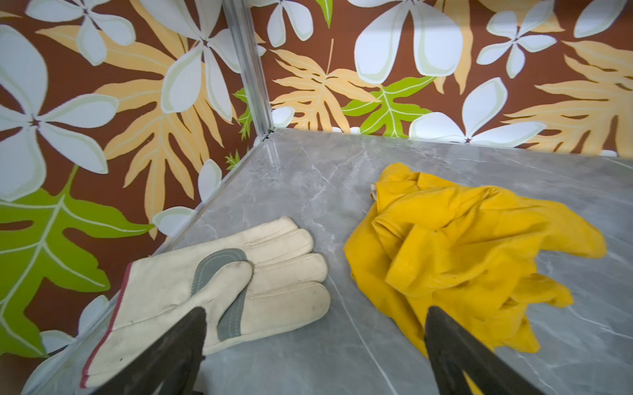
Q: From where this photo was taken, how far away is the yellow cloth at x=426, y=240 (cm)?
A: 21
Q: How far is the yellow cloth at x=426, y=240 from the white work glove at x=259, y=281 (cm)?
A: 19
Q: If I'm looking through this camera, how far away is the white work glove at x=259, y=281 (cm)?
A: 26
